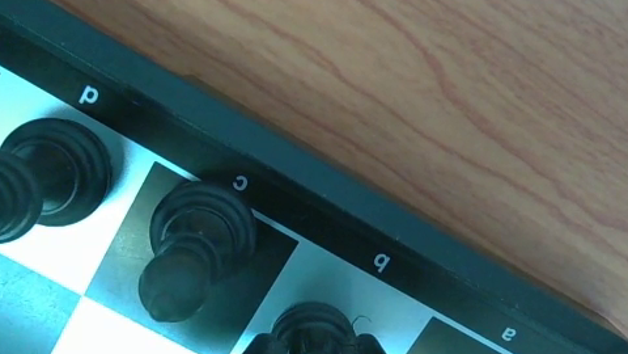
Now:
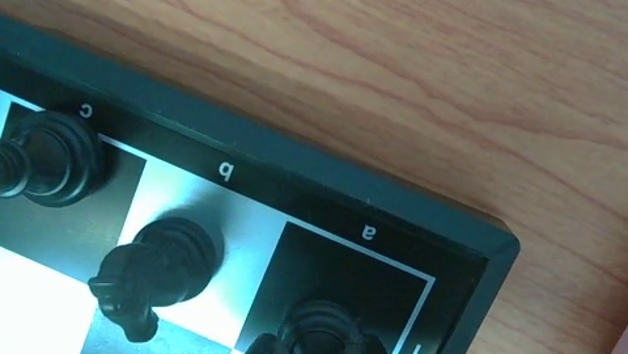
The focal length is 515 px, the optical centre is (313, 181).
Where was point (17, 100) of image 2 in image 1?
[163, 161]
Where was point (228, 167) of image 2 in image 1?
[384, 258]
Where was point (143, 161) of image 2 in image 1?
[294, 243]
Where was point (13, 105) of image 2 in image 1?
[156, 165]
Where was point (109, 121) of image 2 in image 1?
[263, 197]
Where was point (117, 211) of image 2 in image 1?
[257, 288]
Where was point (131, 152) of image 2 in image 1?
[283, 232]
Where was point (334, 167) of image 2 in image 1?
[486, 268]
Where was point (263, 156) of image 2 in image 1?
[421, 252]
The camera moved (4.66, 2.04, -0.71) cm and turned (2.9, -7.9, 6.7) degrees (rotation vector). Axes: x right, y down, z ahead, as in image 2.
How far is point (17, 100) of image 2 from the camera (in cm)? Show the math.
Match in image 1: (163, 161)
Lens distortion: small
Without the rotation = (163, 161) rotated by (-2.9, 7.9, -6.7) degrees = (238, 200)
Disparity in x = 238 - 17 = 221 px
Pixels from centre = 238 - 313 = -75 px
Depth = (focal length * move right - pixels from centre * move ahead) / disparity = (515 * 4.66 - (-75) * (-0.71)) / 221 = (2399.9 - 53.25) / 221 = 2346.65 / 221 = 10.6 cm
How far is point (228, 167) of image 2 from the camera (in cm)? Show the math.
Match in image 1: (384, 258)
Lens distortion: small
Without the rotation = (384, 258) rotated by (-2.9, 7.9, -6.7) degrees = (470, 274)
Disparity in x = 470 - 228 = 242 px
Pixels from centre = 470 - 313 = 157 px
Depth = (focal length * move right - pixels from centre * move ahead) / disparity = (515 * 4.66 - 157 * (-0.71)) / 242 = (2399.9 - (-111.47)) / 242 = 2511.37 / 242 = 10.4 cm
